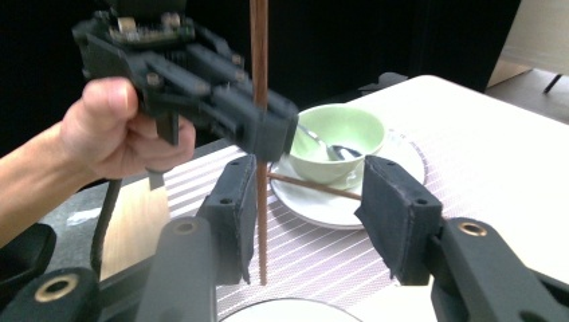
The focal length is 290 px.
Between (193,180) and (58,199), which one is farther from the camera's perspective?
(193,180)

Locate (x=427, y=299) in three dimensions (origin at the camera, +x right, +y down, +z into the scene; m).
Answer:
(0.121, 0.117, 0.243)

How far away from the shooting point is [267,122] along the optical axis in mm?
126

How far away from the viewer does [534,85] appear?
1.651 meters

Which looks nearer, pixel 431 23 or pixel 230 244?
pixel 230 244

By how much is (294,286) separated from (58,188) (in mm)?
223

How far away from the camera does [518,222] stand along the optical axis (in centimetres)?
28.6

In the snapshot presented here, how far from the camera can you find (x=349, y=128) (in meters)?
0.372

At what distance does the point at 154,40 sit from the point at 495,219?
1.115 ft

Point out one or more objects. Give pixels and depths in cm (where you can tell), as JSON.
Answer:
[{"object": "spoon", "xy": [322, 144], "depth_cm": 37.0}, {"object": "white saucer", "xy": [405, 164]}, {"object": "chopstick", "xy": [259, 54], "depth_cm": 12.5}, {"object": "small green bowl", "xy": [340, 137], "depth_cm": 37.7}]

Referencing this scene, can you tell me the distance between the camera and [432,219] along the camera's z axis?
70mm

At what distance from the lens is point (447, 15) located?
4.122 ft

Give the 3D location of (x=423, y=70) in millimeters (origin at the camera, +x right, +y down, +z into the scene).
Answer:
(714, -461, 1477)

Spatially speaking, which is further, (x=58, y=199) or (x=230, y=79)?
(x=58, y=199)

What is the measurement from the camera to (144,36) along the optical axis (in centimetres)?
15.7

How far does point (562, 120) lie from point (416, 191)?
1850 mm

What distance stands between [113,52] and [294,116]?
0.098 metres

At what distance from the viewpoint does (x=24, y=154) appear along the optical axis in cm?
23.1
